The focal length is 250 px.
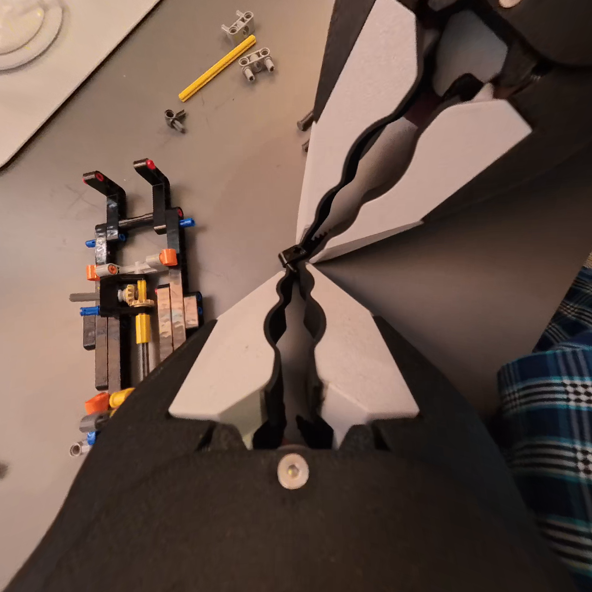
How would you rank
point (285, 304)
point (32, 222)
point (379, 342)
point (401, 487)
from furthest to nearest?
point (32, 222)
point (285, 304)
point (379, 342)
point (401, 487)

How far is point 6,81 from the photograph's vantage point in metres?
0.195

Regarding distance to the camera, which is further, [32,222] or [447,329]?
[32,222]

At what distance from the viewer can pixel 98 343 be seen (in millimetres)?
147

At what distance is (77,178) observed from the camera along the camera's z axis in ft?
0.587

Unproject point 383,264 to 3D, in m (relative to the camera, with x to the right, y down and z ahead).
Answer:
(0.052, -0.019, 0.153)

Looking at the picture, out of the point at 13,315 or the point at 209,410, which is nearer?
the point at 209,410

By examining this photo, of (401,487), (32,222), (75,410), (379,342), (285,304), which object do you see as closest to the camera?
(401,487)

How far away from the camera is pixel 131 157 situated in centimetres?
17.9

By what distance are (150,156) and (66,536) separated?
20.4cm

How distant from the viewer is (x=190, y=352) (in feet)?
0.263

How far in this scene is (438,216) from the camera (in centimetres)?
10.3

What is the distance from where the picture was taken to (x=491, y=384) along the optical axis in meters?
0.137

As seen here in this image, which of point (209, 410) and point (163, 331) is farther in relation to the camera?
point (163, 331)

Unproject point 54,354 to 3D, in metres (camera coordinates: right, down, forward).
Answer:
(-0.149, 0.036, 0.157)

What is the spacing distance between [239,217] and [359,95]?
0.316ft

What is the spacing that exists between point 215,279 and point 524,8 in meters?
0.157

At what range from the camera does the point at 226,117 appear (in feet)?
0.589

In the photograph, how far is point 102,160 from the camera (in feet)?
0.592

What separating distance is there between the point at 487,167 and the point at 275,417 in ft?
0.478

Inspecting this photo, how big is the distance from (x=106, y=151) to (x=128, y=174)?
0.028 meters

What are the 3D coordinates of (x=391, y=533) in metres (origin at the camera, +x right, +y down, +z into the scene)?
(0.016, 0.039, 0.042)

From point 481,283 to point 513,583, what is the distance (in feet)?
0.464
